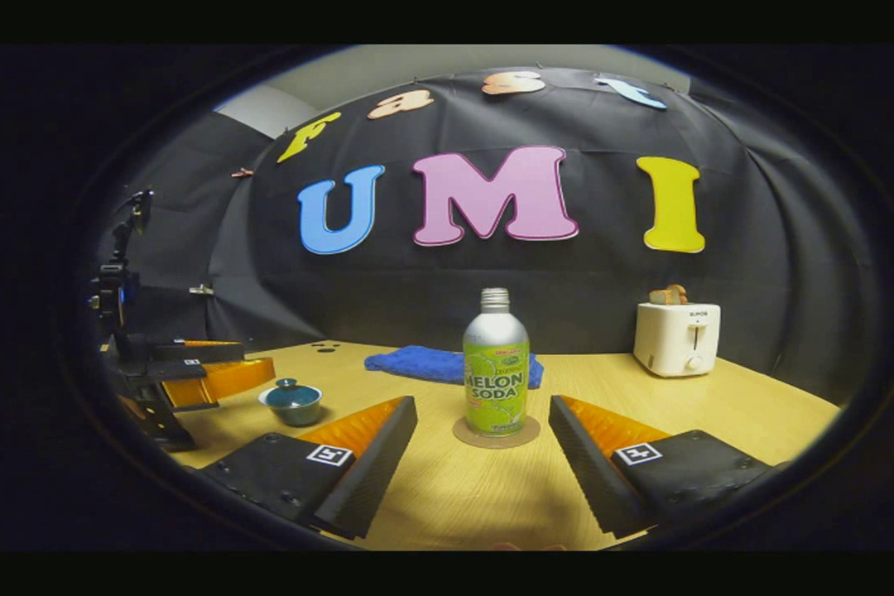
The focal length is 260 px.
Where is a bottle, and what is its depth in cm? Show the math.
Location: (493, 338)
Edges: (463, 362), (528, 362)
Apparent size = 528 - 463 = 65 px
Actual size: about 6.7 cm
Depth = focal length * actual size / apparent size = 260 * 6.7 / 65 = 26.8 cm
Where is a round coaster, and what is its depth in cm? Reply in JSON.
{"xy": [531, 431], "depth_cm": 28.1}
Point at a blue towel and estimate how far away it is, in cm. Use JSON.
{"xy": [420, 362], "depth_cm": 51.3}
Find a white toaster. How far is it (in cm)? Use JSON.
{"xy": [677, 328], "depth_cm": 39.9}
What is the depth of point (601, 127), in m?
0.482
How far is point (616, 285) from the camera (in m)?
0.570
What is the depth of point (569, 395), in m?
0.396
